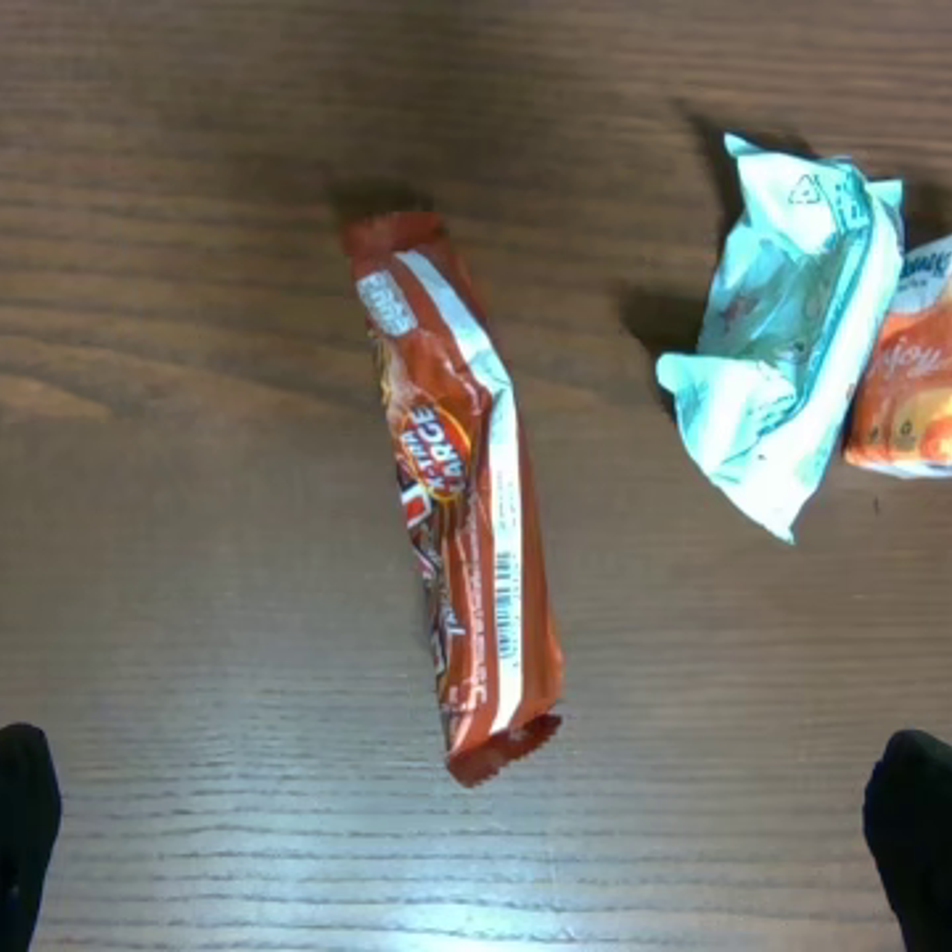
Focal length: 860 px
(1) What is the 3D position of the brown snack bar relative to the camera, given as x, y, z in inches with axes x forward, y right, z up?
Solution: [10.1, 0.0, 0.4]
